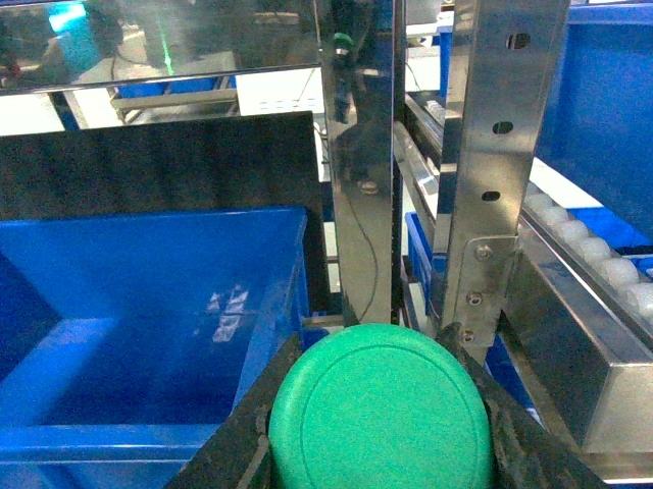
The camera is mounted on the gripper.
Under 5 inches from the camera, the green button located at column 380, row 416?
yes

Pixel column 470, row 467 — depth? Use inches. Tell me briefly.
I'd estimate 2.6 inches.

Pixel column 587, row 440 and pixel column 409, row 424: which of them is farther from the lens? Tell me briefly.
It's pixel column 587, row 440.

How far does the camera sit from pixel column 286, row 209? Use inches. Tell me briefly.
Estimated at 19.5 inches.

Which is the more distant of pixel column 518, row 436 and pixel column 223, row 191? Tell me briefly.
Farther: pixel column 223, row 191

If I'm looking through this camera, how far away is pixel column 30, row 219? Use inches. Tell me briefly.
Approximately 21.4 inches.

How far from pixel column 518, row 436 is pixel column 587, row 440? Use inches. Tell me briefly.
Straight line: 8.3 inches.

